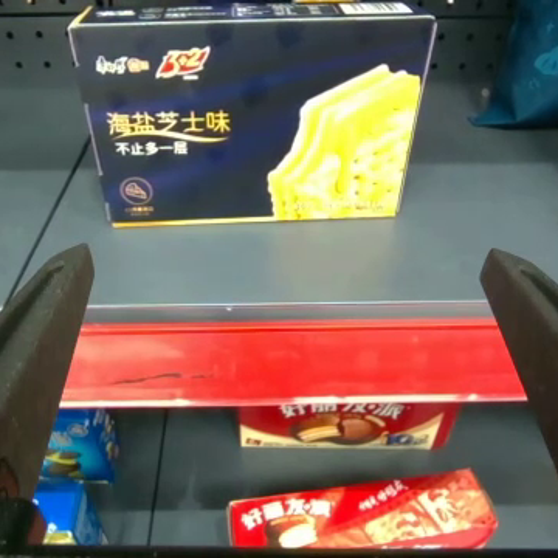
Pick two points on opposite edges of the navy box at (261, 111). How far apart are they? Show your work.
Actual size ~ 18.5 cm
Edges: (87, 118), (418, 106)
Apparent size = sqrt((418 - 87)**2 + (118 - 106)**2) = 331 px
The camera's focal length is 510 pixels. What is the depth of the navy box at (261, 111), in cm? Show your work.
Distance = focal length * actual size / apparent size = 510 * 18.5 / 331 = 28.5 cm
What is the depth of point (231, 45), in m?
0.257
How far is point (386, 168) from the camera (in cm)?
31.2
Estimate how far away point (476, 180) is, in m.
0.348
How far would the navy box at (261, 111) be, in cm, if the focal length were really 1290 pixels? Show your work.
Distance = focal length * actual size / apparent size = 1290 * 18.5 / 331 = 72.1 cm
